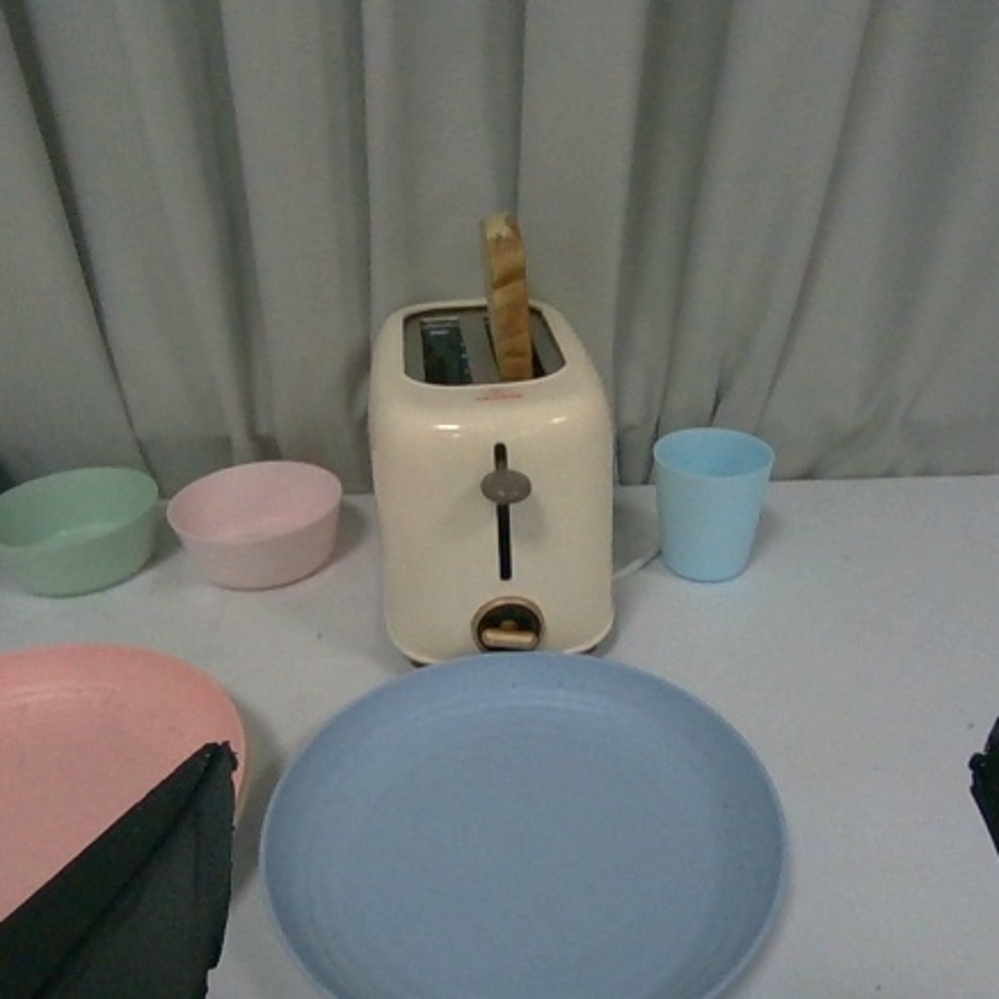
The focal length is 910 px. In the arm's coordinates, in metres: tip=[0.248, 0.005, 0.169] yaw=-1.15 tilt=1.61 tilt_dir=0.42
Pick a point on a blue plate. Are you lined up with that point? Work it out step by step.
Blue plate: at (522, 842)
Spot straight below the gripper: below the picture
Offset right in the picture ~ -0.004 m
Offset up in the picture ~ 0.224 m
Picture right, in the arm's axes = (cos(yaw), sin(yaw)) = (cos(-1.15), sin(-1.15)) = (0.408, -0.913)
Picture up, in the arm's axes = (-sin(yaw), cos(yaw)) = (0.913, 0.408)
Move = offset right * picture right + offset up * picture up = -0.004 * (0.408, -0.913) + 0.224 * (0.913, 0.408) = (0.203, 0.095) m
Goal = tip + move = (0.248, 0.005) + (0.203, 0.095) = (0.451, 0.100) m
Length of the move = sqrt(0.203**2 + 0.095**2) = 0.224 m
Lined up (within 0.02 m)? 0.224 >= 0.02, so no
